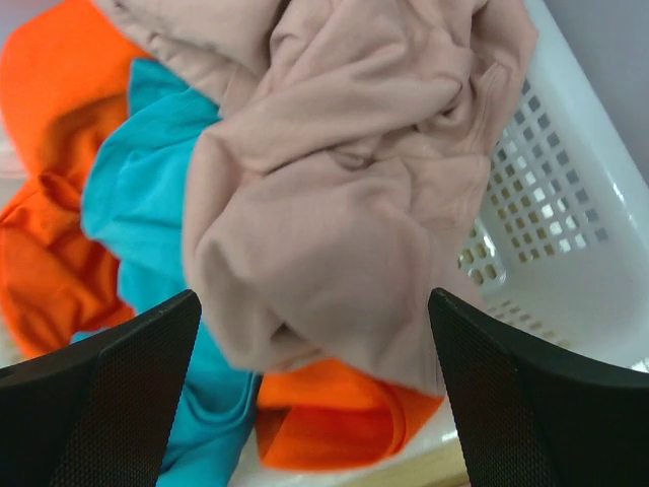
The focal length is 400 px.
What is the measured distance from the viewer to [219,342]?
0.17m

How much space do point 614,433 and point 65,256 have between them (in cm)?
29.4

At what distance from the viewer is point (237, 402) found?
215mm

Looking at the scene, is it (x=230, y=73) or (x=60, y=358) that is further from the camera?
(x=230, y=73)

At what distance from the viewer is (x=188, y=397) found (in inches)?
8.68

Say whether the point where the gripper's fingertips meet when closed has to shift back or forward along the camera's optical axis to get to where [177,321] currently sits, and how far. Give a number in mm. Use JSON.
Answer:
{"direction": "back", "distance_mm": 21}

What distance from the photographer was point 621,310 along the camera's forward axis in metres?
0.18

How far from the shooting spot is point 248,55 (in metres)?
0.18

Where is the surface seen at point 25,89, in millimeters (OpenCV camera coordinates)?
(-167, -86, 218)

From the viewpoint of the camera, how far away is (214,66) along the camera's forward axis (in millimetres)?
196

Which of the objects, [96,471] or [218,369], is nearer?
[96,471]

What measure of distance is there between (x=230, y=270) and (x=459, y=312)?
87 millimetres

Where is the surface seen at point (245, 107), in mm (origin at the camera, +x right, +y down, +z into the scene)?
(-38, -65, 186)

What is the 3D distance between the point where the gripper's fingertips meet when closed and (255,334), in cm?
3.4

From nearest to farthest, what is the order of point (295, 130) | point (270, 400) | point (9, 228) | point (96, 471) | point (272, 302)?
point (96, 471), point (272, 302), point (295, 130), point (270, 400), point (9, 228)

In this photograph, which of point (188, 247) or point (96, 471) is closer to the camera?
point (96, 471)

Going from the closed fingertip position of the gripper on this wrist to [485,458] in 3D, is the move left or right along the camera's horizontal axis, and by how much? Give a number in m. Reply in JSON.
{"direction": "right", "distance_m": 0.045}

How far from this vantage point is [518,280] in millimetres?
255

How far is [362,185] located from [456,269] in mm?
57

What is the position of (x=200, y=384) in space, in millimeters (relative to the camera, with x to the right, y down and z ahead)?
(-72, 79, 225)

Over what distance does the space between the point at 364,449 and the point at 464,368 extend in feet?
0.30

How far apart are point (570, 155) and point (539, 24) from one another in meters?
0.06

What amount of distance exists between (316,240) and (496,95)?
0.13 metres

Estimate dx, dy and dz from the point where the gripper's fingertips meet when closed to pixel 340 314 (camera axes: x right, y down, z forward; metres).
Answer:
(0.011, 0.007, 0.005)

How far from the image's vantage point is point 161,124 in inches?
8.81

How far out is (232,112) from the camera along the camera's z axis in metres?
0.21

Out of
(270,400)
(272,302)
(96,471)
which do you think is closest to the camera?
(96,471)
